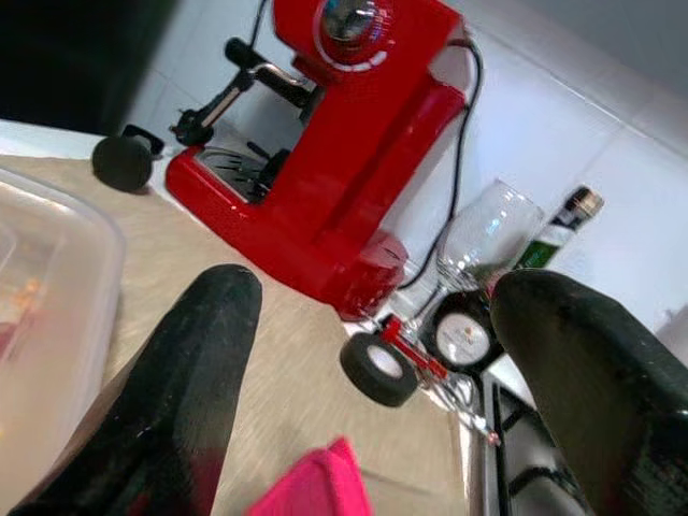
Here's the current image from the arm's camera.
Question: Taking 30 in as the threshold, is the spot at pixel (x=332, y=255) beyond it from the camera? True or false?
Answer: False.

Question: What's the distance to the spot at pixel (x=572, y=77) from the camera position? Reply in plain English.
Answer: Maybe 20.7 in.

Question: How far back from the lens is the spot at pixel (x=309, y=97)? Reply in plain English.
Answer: The camera is 19.1 in from the spot at pixel (x=309, y=97).

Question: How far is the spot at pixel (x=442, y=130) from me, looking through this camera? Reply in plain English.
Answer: I'd estimate 16.4 in.

